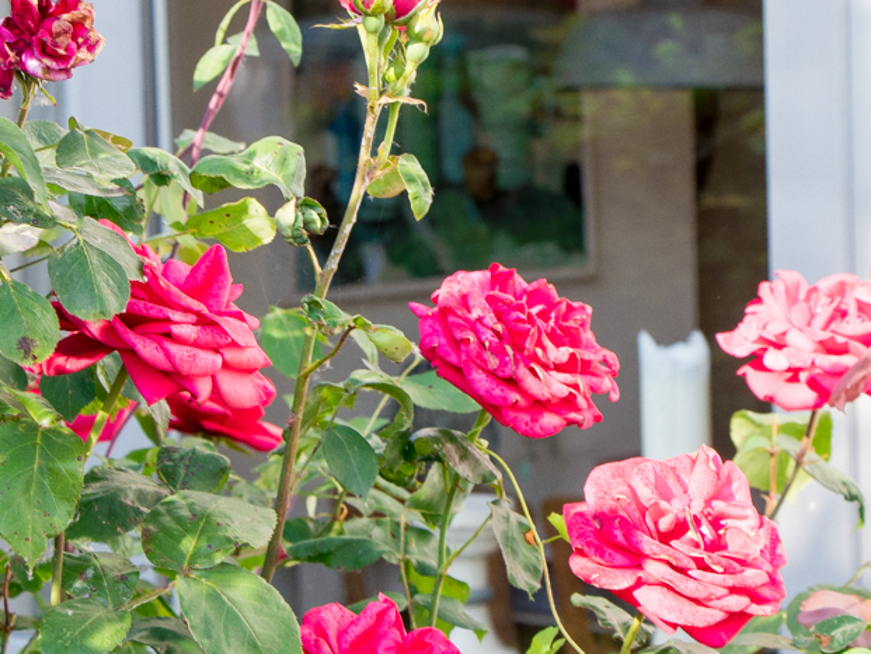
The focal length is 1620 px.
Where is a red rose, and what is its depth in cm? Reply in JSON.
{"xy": [178, 341], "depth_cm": 64.2}
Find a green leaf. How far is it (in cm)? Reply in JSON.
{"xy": [32, 483], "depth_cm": 64.0}
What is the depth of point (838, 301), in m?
0.821
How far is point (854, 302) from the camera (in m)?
0.820
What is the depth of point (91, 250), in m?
0.616
